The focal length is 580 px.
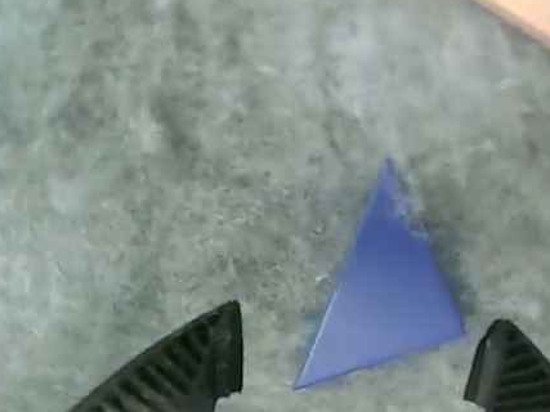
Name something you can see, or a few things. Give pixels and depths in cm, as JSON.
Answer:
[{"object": "dark blue triangle", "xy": [384, 289], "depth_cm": 15.3}]

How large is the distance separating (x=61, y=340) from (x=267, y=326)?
0.067 metres

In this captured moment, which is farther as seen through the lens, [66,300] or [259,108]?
[66,300]

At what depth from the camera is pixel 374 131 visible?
14.7cm

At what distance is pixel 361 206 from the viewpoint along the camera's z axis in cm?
15.1

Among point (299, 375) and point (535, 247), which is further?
point (299, 375)

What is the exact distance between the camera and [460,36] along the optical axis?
13.8 centimetres

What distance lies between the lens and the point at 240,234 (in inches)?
6.32

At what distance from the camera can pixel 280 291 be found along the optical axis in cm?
16.1

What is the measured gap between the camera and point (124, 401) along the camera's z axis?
96 mm

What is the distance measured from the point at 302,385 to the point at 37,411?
8.9 centimetres

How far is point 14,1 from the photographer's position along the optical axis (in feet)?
0.536

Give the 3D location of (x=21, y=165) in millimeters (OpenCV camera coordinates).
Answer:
(-74, -12, 172)

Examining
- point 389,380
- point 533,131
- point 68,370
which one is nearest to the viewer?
point 533,131

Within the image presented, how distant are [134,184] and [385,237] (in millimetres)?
71

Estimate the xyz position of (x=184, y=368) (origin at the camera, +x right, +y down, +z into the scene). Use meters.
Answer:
(-0.017, 0.030, 0.107)

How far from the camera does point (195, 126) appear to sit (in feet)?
0.517

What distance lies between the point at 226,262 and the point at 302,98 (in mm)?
50
